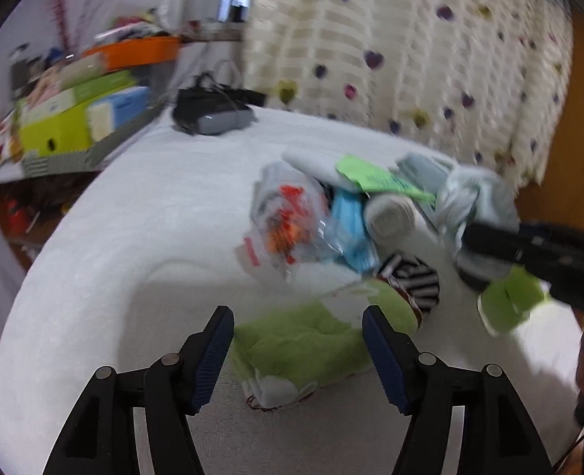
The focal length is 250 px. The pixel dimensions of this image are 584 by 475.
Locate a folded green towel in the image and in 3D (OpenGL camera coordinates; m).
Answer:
[309, 345], at (0.008, -0.051, -0.108)

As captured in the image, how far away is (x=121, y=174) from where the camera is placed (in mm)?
253

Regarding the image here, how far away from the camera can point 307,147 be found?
0.382 meters

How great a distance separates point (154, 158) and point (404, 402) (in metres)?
0.364

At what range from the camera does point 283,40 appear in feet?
1.631

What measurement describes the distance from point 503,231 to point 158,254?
23.8 centimetres

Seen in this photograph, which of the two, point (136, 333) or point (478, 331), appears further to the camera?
point (478, 331)

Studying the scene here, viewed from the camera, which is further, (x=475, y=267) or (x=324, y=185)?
(x=324, y=185)

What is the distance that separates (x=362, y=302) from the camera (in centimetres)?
13.8

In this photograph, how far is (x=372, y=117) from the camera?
71.7 centimetres

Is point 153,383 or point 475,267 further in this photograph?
point 475,267

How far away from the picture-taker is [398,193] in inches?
7.63

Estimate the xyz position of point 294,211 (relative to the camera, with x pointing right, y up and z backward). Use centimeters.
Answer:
(0.2, 1.7, -16.4)

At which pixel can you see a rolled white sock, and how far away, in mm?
(389, 218), 193 mm

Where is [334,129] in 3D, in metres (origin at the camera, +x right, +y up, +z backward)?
(0.089, 0.232, -0.487)

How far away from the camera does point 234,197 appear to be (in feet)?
0.811

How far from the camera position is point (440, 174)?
267 mm

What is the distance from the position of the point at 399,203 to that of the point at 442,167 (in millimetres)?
155

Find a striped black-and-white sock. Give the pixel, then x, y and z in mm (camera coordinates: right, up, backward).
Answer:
(412, 282), at (92, -33, -169)

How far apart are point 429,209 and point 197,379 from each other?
1.003ft
